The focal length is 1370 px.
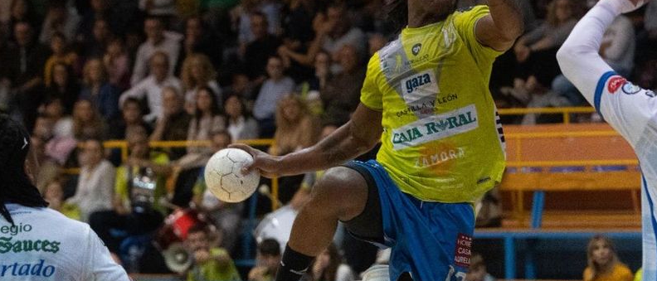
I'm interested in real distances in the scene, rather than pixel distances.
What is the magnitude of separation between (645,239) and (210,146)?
387 inches

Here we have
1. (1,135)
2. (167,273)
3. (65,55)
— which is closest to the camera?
(1,135)

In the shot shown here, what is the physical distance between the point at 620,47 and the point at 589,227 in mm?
1792

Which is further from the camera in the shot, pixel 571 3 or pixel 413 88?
pixel 571 3

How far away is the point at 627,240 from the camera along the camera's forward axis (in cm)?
1329

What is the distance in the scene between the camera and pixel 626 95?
4775mm

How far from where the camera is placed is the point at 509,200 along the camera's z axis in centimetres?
1449

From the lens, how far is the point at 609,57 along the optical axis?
525 inches

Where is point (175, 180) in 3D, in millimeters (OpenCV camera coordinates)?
(-1593, 414, 14355)

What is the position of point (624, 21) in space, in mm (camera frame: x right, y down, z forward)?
(2912, -1176, 13433)

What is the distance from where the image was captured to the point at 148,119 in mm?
16052

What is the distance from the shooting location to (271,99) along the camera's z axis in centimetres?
1527

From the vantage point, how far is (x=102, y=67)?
17.0m

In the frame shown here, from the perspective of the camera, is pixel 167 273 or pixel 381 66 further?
pixel 167 273

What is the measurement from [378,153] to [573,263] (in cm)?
694

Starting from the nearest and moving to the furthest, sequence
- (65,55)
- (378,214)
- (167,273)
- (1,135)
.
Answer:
(1,135) < (378,214) < (167,273) < (65,55)

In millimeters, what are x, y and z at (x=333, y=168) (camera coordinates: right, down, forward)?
(26, 136, 6605)

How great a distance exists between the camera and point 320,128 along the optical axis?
13.7m

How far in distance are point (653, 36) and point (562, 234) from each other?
2515mm

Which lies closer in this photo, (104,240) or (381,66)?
(381,66)

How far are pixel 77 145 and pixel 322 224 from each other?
9.49 meters

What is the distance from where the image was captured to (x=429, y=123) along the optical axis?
6613 millimetres

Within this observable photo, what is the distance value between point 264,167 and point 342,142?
545mm
